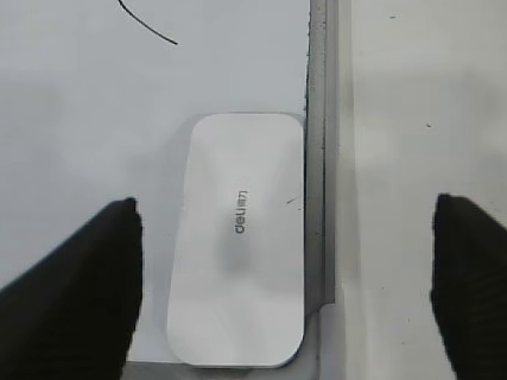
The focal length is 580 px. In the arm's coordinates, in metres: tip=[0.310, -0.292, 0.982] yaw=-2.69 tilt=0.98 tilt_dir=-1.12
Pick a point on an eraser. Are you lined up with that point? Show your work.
Eraser: pixel (241, 235)
Where the gripper would land if lowered vertically: (279, 357)
Gap right in the picture ≈ -0.018 m
Gap up in the picture ≈ 0.053 m
Picture right, in the arm's axes = (cos(yaw), sin(yaw)) = (cos(-2.69), sin(-2.69)) = (-0.900, -0.436)
Picture up, in the arm's axes = (-sin(yaw), cos(yaw)) = (0.436, -0.900)
Move = gap right × picture right + gap up × picture up = -0.018 × (-0.900, -0.436) + 0.053 × (0.436, -0.900) = (0.039, -0.040) m
Goal = tip + move = (0.310, -0.292) + (0.039, -0.040) = (0.349, -0.332) m
Distance to move = √(0.039² + (-0.040)²) = 0.056 m
Lined up (within 0.02 m)? 0.056 ≥ 0.02, so no
